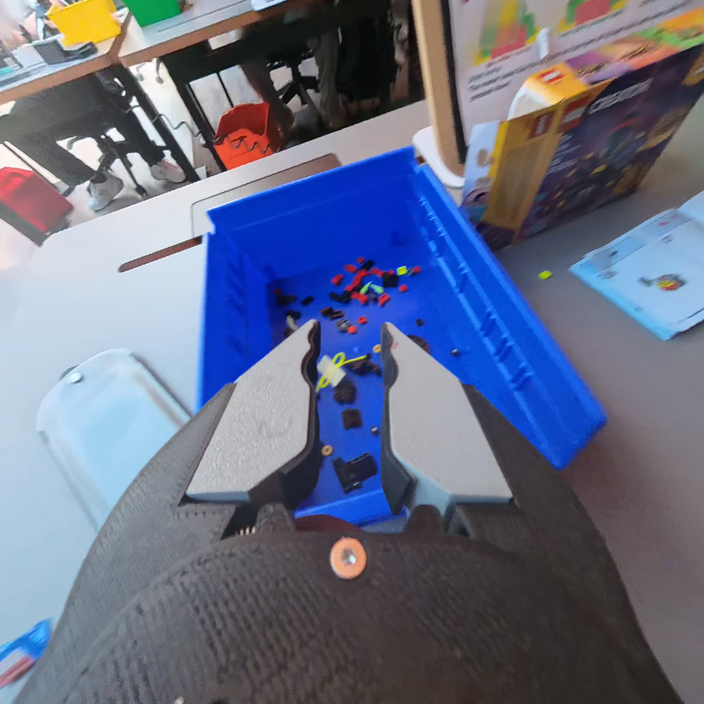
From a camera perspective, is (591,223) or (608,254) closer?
(608,254)

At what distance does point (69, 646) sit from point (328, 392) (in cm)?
24.1

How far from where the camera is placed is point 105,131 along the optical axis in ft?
6.098

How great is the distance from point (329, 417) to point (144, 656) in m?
0.234

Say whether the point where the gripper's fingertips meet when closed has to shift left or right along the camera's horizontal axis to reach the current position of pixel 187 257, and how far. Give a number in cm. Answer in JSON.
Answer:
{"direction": "left", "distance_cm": 23.6}

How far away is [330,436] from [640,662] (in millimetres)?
232

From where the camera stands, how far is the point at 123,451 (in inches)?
11.18

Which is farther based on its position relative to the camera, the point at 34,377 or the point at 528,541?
the point at 34,377

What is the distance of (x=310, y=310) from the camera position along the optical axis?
336mm

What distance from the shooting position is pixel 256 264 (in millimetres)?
347

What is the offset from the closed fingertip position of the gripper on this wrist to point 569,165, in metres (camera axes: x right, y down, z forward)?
(0.195, -0.152, 0.113)

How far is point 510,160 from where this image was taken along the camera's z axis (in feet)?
0.791

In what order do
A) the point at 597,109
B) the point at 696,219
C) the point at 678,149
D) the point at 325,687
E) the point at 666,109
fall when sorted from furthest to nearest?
the point at 678,149 > the point at 696,219 > the point at 666,109 > the point at 597,109 > the point at 325,687

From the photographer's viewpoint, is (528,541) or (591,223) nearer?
(528,541)

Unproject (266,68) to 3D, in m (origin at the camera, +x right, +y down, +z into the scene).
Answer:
(-0.471, -1.559, 1.626)

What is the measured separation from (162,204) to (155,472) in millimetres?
592

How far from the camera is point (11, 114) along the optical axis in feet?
3.902

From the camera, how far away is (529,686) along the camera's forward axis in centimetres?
3.8

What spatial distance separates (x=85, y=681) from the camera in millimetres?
38

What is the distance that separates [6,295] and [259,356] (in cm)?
48.5

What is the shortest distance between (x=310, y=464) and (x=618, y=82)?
13.35 inches

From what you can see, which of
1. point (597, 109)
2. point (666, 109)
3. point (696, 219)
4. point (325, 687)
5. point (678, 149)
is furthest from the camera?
point (678, 149)

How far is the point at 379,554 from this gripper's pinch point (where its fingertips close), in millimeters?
113

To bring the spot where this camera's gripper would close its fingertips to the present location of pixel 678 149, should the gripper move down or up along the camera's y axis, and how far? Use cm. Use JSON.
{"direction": "up", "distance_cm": 23.3}

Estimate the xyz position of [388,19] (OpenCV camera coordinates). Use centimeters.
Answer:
(18.6, -171.6, 152.3)

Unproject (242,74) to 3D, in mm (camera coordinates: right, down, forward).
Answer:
(-1026, -2597, 2769)

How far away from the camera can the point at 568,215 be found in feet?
1.066
